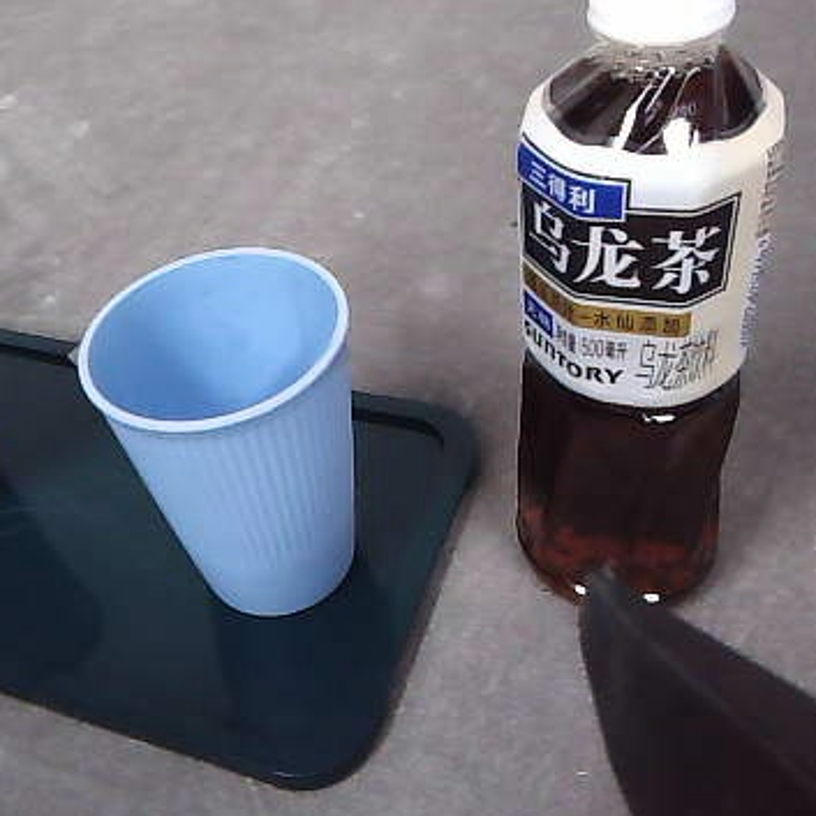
Query: From the camera's view, to which side is the gripper displaced from the upright oolong bottle at (x=646, y=276), right or left?
Result: left
Query: To slide the upright oolong bottle at (x=646, y=276) away from the centre of the photo, which side of it should I push, right or left?
Result: left
